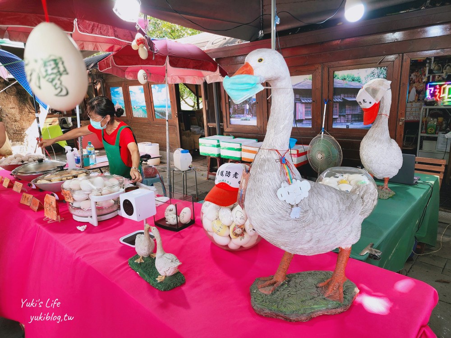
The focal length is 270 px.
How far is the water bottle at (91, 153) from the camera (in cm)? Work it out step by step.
Edge pixels: (88, 141), (93, 164)
Real size ≈ 37.5 cm
Apparent size = √((93 - 88)² + (164 - 141)²) = 24 px
Distance from the camera = focal length × real size / apparent size = 270 × 37.5 / 24 = 421.9 cm
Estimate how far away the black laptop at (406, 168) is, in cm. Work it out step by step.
Edge pixels: (403, 153), (403, 184)
Real size ≈ 29.4 cm
Apparent size = 184 - 153 = 31 px
Distance from the camera = focal length × real size / apparent size = 270 × 29.4 / 31 = 256.1 cm
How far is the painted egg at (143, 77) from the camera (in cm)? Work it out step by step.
Edge pixels: (141, 69), (143, 84)
Real size ≈ 18.5 cm
Apparent size = √((143 - 141)² + (84 - 69)²) = 15 px
Distance from the camera = focal length × real size / apparent size = 270 × 18.5 / 15 = 333.0 cm
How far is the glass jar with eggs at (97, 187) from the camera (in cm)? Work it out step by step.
Edge pixels: (61, 189), (123, 189)
Real size ≈ 39.6 cm
Apparent size = 123 - 61 = 62 px
Distance from the camera = focal length × real size / apparent size = 270 × 39.6 / 62 = 172.5 cm
